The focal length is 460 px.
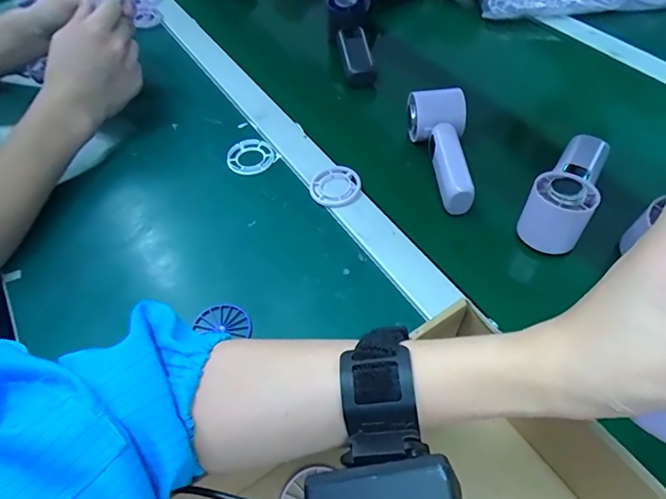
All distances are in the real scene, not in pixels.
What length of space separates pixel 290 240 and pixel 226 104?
0.749 feet

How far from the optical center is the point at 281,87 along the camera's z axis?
84.6 centimetres

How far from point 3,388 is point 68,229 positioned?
301 millimetres

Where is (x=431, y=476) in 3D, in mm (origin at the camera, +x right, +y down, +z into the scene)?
(42, 98, 199)

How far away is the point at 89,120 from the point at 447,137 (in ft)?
1.298

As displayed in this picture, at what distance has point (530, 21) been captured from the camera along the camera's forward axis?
2.244 ft

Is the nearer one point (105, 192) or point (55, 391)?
point (55, 391)

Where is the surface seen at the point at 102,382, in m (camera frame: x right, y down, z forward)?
(-0.107, 0.062, 0.215)

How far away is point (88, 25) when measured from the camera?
1.637ft

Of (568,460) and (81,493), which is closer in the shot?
(81,493)

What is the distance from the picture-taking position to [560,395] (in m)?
0.202

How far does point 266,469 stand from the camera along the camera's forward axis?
12.43 inches

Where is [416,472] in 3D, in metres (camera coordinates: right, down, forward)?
(0.037, 0.098, 0.202)

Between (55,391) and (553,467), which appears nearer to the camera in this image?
(55,391)

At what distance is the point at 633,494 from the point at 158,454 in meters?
0.283

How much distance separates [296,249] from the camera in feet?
1.452

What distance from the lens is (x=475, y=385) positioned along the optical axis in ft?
0.698

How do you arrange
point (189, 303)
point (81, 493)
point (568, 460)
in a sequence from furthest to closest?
point (189, 303) > point (568, 460) > point (81, 493)

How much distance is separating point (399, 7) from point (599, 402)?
2.355ft

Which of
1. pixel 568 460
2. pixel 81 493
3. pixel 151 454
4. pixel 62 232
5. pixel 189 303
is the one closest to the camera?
pixel 81 493

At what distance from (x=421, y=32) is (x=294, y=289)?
596 mm

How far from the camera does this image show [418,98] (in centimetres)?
50.0

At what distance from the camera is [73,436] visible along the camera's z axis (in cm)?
18.4
